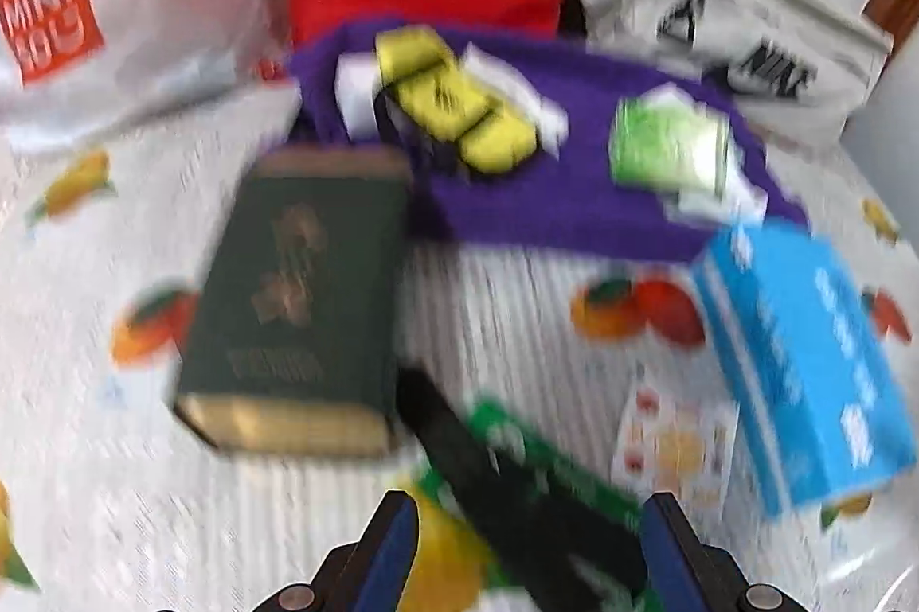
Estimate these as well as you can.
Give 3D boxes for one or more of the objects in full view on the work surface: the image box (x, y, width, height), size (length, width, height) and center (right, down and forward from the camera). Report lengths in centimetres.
dark green book: [174, 146, 238, 311], [12.2, 7.4, 6.3], [-6.1, -0.2, 19.9] cm

